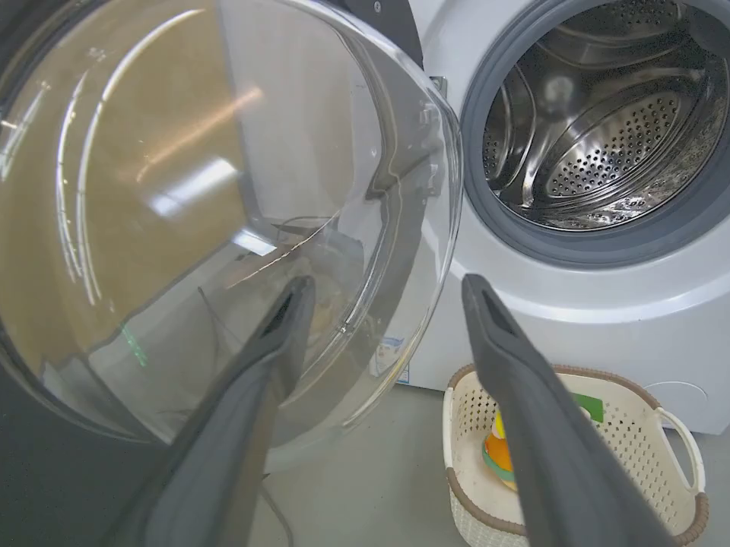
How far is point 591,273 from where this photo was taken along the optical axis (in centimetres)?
48.2

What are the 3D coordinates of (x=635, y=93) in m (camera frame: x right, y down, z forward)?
(0.511, -0.342, 0.642)

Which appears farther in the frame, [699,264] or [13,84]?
[699,264]

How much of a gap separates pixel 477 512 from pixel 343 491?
0.25 metres

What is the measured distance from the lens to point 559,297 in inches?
20.21

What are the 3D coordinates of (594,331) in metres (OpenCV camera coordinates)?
(0.329, 0.084, 0.508)

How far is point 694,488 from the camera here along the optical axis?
387mm

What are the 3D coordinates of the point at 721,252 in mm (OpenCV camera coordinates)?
(444, -25, 416)

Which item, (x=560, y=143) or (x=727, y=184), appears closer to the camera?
(x=727, y=184)

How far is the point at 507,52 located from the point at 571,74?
0.41 m

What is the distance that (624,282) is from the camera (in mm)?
474

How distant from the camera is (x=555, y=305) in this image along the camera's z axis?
1.709ft

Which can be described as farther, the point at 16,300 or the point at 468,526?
the point at 468,526

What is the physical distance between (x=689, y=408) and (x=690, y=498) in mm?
208

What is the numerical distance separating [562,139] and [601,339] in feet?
1.43

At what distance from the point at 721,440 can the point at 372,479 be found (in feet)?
1.98

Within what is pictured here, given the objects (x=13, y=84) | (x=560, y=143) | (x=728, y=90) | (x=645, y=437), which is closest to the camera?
(x=13, y=84)

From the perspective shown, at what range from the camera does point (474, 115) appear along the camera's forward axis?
417 millimetres

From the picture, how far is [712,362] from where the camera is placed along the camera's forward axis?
0.48 metres

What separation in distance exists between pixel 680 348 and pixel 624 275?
143 mm

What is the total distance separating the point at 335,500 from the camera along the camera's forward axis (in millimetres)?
571

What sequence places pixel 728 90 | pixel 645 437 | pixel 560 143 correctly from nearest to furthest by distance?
pixel 728 90
pixel 645 437
pixel 560 143

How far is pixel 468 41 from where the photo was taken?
1.251 ft
